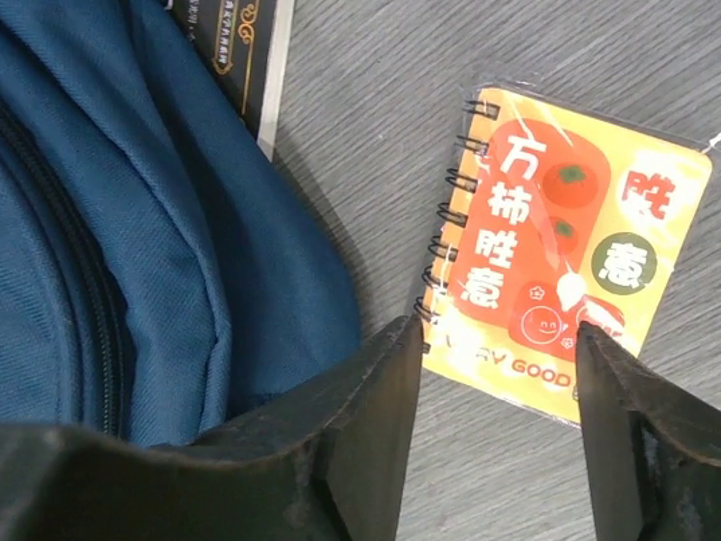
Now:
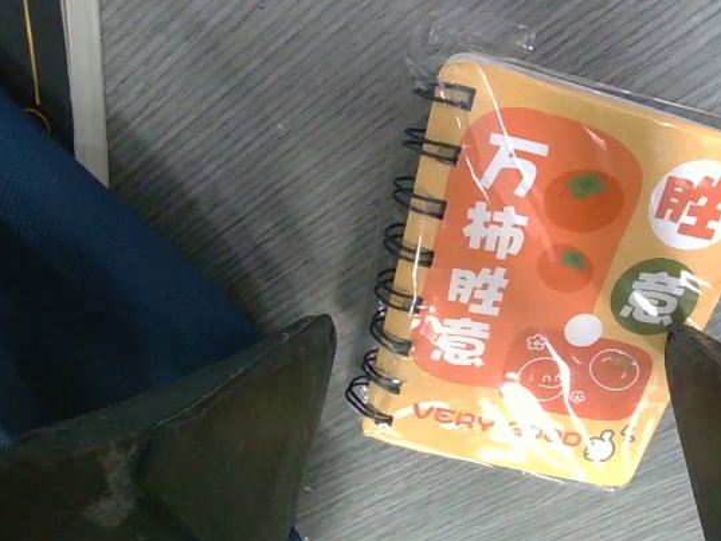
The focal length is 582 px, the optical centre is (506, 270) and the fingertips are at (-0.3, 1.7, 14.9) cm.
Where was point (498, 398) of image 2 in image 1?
[508, 336]
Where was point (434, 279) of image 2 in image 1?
[466, 236]
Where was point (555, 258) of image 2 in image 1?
[550, 227]
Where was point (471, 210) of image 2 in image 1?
[494, 187]
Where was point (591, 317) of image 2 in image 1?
[577, 276]
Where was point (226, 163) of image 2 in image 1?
[343, 159]
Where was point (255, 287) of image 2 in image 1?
[353, 246]
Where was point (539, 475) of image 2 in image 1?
[537, 410]
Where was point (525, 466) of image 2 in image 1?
[527, 401]
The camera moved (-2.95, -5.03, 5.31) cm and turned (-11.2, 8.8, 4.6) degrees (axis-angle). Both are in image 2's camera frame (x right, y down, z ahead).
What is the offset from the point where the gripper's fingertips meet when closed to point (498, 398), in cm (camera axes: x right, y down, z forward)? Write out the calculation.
Same point in image 1: (508, 336)
Lens distortion: small
Corrected for the turn = (508, 336) rotated by (11.2, -8.8, -4.6) degrees = (419, 225)
Disparity in y = 225 − 398 = -173 px
Pixels from centre = 225 − 270 = -45 px
Depth = (focal length × move down − pixels from centre × move ahead) / disparity = (582 × (-5.03) − (-45) × 5.31) / (-173) = (-2927.46 − (-238.95)) / (-173) = -2688.51 / (-173) = 15.5 cm
Right of the camera = (x − centre x) × depth / focal length = (498 − 506) × 15.5 / 582 = -0.2 cm
Down from the camera = (y − centre y) × depth / focal length = (398 − 270) × 15.5 / 582 = 3.4 cm
Offset = (right, down, depth) − fingertips = (-0.2, 3.4, 15.5) − (-0.3, 1.7, 14.9) = (0.1, 1.7, 0.6) cm
Between the fingers? maybe
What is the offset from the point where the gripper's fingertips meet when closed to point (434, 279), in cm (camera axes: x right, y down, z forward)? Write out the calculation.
Same point in image 1: (466, 236)
Lens distortion: small
Corrected for the turn = (466, 236) rotated by (11.2, -8.8, -4.6) degrees = (364, 124)
Disparity in y = 124 − 279 = -155 px
Pixels from centre = 124 − 270 = -146 px
Depth = (focal length × move down − pixels from centre × move ahead) / disparity = (582 × (-5.03) − (-146) × 5.31) / (-155) = (-2927.46 − (-775.26)) / (-155) = -2152.2 / (-155) = 13.9 cm
Right of the camera = (x − centre x) × depth / focal length = (434 − 506) × 13.9 / 582 = -1.7 cm
Down from the camera = (y − centre y) × depth / focal length = (279 − 270) × 13.9 / 582 = 0.2 cm
Offset = (right, down, depth) − fingertips = (-1.7, 0.2, 13.9) − (-0.3, 1.7, 14.9) = (-1.4, -1.5, -1.0) cm
Between the fingers? maybe
